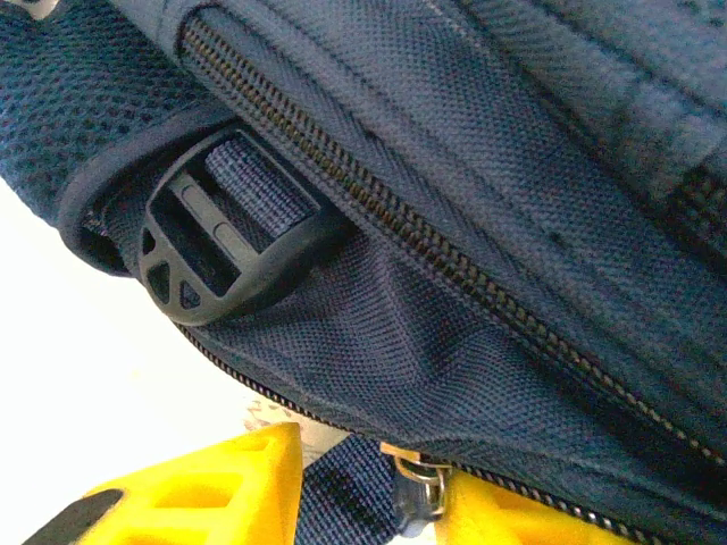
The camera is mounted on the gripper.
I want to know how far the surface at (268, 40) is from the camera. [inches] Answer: ~2.5in
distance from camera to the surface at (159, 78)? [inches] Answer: ~3.3in
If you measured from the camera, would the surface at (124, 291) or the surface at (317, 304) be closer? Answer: the surface at (317, 304)
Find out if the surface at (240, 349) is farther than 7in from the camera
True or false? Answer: false
